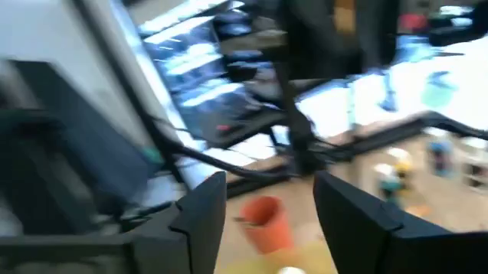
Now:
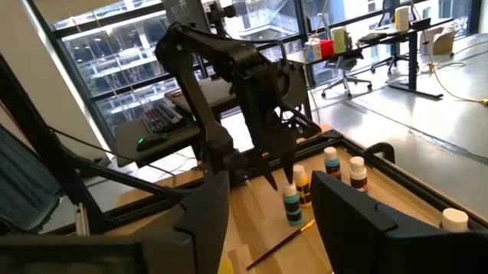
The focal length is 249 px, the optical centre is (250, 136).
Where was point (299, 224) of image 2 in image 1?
hidden
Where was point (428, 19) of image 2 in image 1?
out of view
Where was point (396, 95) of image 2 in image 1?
out of view
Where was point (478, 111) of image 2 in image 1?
out of view
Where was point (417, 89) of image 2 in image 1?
out of view
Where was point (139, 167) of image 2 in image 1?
[222, 151]
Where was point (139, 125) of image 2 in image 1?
[217, 113]
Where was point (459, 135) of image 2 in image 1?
out of view
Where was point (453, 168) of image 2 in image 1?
out of view
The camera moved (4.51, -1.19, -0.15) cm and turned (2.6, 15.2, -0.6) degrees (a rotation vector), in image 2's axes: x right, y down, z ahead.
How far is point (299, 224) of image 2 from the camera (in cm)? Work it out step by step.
Same point in image 1: hidden, so can't triangulate
Depth ≈ 52.2 cm
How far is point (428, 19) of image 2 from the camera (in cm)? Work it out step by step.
Same point in image 1: out of view, so can't triangulate
Depth ≈ 247.0 cm
